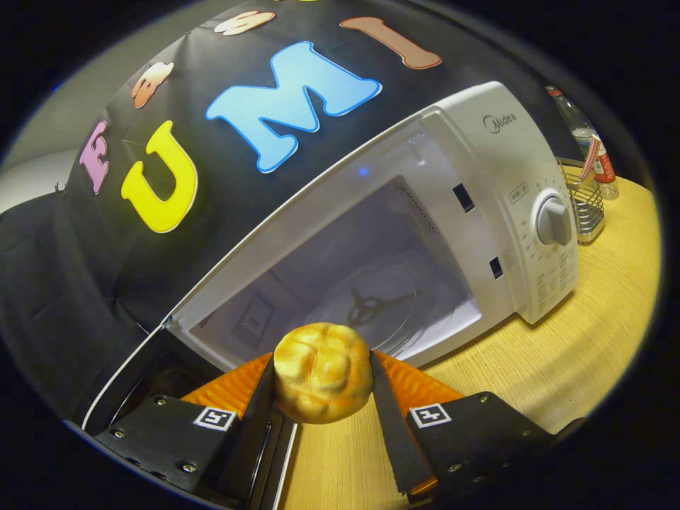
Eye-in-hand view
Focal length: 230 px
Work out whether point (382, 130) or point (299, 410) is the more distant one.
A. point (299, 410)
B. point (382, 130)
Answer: B. point (382, 130)
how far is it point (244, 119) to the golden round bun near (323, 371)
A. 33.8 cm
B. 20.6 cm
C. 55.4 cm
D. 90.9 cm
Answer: C. 55.4 cm
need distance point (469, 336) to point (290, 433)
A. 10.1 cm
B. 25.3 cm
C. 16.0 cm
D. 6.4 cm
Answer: B. 25.3 cm
